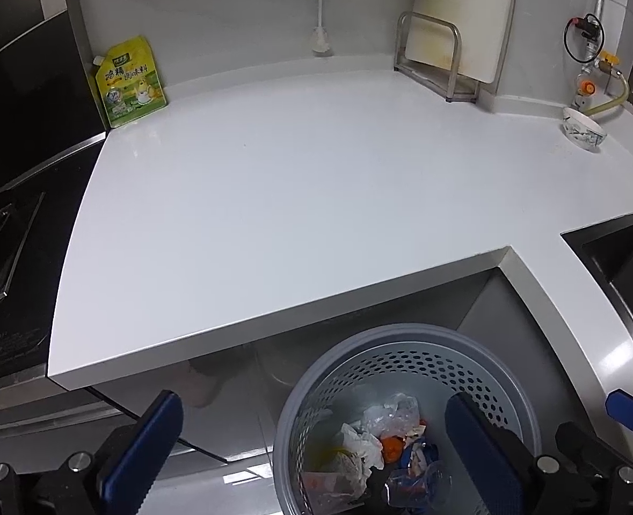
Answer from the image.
Prompt: Need depth of pixel (345, 151) from the camera.
A. 19.7cm
B. 42.5cm
C. 9.2cm
D. 91.3cm
Response: B.

Prompt: Need depth of pixel (172, 149) from the camera.
A. 96.0cm
B. 21.5cm
C. 45.5cm
Response: C.

Prompt: Need depth of pixel (220, 409) from the camera.
A. 25.9cm
B. 75.9cm
C. 44.3cm
Response: C.

Prompt: Need depth of pixel (146, 422) from the camera.
A. 2.2cm
B. 1.2cm
C. 4.1cm
D. 7.7cm
Response: D.

